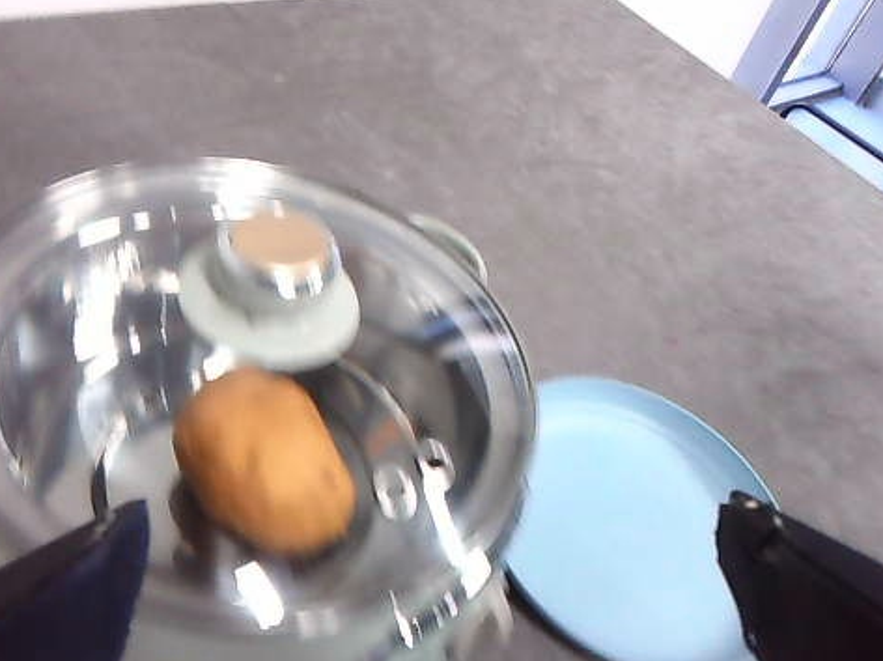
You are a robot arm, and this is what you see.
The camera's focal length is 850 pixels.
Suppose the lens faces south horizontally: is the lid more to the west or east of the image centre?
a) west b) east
b
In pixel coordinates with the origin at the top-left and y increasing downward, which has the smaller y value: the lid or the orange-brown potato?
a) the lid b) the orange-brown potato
a
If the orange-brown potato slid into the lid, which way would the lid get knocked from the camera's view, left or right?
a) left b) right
a
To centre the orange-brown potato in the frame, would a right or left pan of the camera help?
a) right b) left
b
